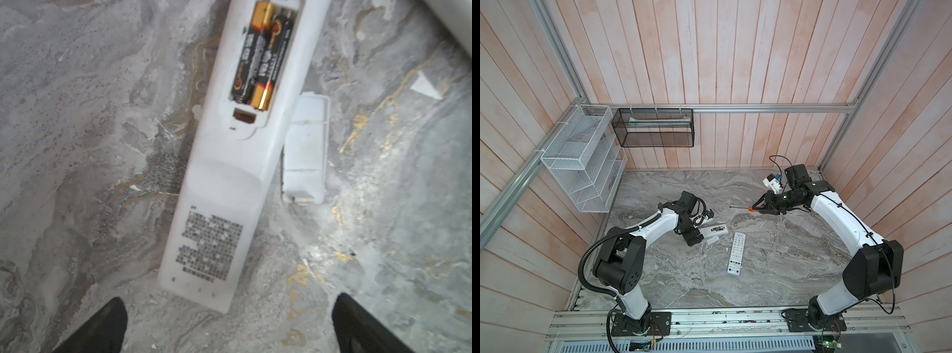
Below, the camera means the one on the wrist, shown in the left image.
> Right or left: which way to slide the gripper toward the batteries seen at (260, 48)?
right
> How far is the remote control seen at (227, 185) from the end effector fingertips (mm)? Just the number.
57
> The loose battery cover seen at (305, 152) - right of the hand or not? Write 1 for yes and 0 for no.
1
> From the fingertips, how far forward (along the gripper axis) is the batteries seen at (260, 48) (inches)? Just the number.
3
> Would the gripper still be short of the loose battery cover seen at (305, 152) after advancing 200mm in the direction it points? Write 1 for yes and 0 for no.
0
